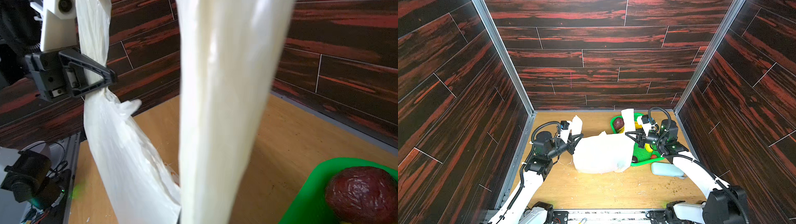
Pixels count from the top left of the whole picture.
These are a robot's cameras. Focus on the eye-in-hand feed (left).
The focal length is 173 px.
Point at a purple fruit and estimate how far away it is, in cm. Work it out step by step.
Pixel: (364, 198)
Edge pixels: (352, 223), (385, 171)
Span in pixels = sqrt((385 - 352)^2 + (223 - 171)^2) = 62 px
True span ≈ 7.6 cm
Depth = focal length * true span / span in pixels = 173 * 7.6 / 62 = 21.2 cm
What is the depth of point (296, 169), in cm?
38.7
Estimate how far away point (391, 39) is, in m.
0.311
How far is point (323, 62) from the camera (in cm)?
44.0
